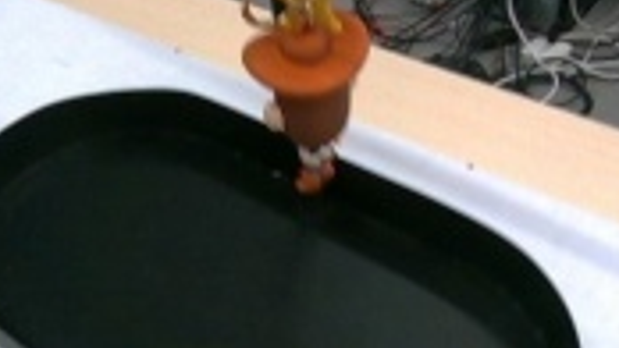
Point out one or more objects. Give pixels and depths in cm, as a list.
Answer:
- keychain (304, 79): 24.8 cm

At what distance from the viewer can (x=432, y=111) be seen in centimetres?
44.5

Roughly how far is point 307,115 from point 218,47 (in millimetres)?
256

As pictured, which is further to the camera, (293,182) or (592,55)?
(592,55)

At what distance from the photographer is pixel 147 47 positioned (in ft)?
1.60

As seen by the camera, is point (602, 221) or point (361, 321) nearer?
point (361, 321)

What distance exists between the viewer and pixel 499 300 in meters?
0.32

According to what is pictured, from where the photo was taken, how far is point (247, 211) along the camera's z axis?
1.213ft

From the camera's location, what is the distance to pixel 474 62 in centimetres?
150.3

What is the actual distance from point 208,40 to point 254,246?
198mm

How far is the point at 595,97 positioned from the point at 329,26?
50.78 inches

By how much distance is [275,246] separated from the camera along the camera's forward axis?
13.87 inches

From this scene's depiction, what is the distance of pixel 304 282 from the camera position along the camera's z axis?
336mm

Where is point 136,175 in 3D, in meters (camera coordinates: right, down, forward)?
(-0.089, 0.001, 0.395)

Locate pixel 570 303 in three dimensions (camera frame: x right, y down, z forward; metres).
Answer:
(0.107, 0.054, 0.324)

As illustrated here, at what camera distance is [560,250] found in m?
0.35

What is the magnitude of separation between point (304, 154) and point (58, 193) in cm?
16.3

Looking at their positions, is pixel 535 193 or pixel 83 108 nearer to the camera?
pixel 535 193
